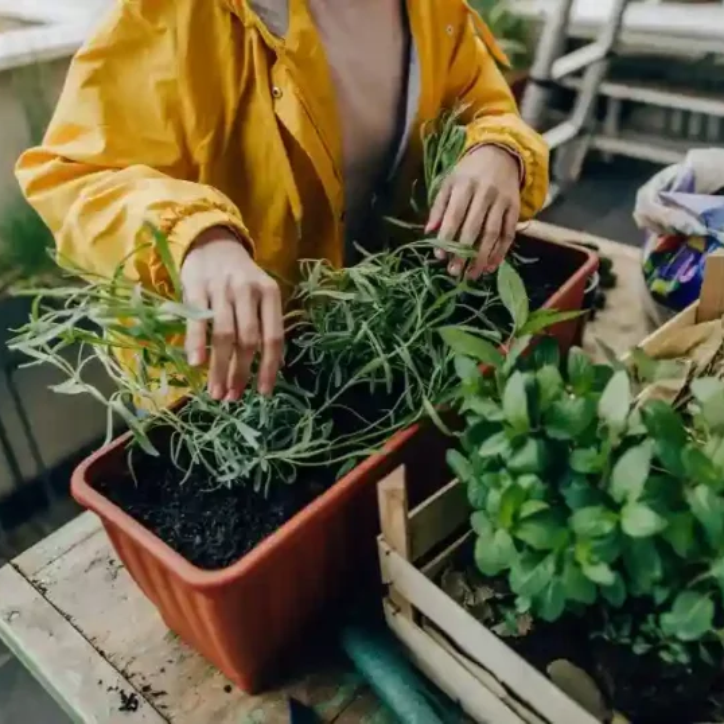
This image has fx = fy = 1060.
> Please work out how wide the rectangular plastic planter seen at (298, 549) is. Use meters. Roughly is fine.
0.20 m
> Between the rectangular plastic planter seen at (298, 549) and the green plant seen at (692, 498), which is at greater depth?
The rectangular plastic planter
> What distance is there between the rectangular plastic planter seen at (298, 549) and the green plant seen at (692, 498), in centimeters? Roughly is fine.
30 cm
